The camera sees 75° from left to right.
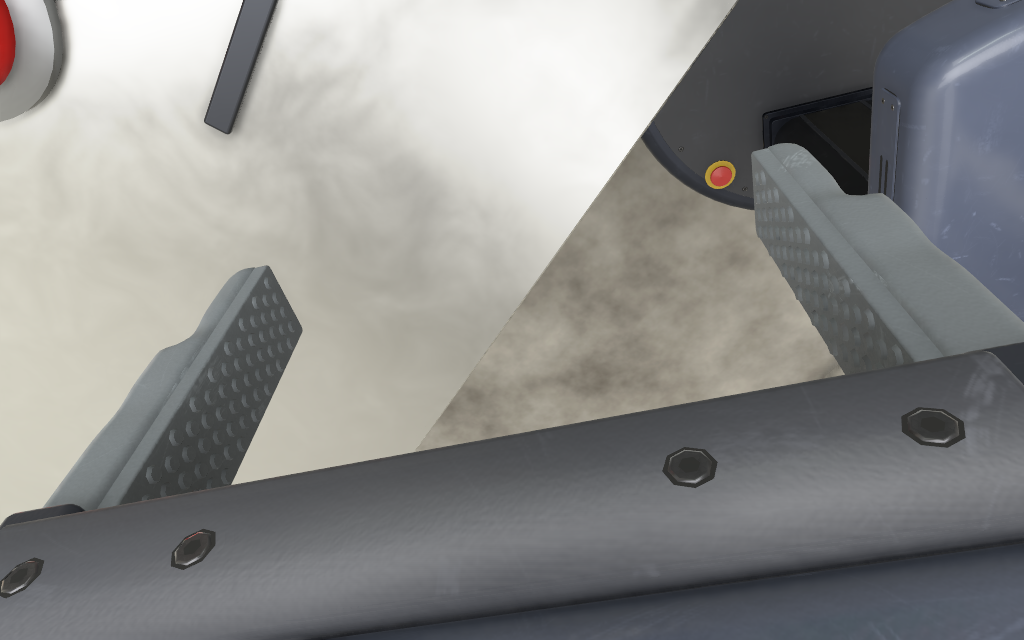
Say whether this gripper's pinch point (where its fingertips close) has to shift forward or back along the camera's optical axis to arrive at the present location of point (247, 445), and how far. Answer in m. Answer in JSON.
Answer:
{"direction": "back", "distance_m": 0.022}

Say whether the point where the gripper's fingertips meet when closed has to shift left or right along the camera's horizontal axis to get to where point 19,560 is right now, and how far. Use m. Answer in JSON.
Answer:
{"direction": "left", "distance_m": 0.053}

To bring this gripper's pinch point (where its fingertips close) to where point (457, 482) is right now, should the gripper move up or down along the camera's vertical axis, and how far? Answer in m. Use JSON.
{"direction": "down", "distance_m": 0.033}

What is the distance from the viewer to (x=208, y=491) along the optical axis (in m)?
0.08

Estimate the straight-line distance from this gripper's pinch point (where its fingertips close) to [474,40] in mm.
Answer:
233

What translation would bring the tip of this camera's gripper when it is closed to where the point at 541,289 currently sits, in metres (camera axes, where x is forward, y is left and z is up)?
(1.342, -0.067, 0.052)

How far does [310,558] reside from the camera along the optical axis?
6.4 cm

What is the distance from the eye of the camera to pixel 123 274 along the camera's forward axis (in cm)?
43.2

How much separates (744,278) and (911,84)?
44.29 inches

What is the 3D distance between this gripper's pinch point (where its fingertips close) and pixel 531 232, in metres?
0.26

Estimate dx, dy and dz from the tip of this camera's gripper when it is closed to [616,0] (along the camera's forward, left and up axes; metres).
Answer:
(0.181, -0.054, 0.144)

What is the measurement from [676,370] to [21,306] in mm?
1392

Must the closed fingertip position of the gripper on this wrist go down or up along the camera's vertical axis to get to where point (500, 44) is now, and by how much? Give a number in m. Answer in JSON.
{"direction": "up", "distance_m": 0.127}

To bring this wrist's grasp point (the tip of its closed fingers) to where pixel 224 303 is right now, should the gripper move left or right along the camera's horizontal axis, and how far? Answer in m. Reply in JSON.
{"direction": "left", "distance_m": 0.061}

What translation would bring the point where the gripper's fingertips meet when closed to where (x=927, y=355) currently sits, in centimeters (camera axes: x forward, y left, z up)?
(-7.3, -5.2, -2.1)

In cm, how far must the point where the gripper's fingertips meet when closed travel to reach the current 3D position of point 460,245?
26.5

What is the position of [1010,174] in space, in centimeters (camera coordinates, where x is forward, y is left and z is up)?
(39.8, -29.7, 8.7)

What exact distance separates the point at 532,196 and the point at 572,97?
0.06 metres

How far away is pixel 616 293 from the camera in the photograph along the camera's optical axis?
1.50 meters

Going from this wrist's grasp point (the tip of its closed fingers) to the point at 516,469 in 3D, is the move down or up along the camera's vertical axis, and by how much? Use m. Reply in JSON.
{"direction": "down", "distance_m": 0.031}
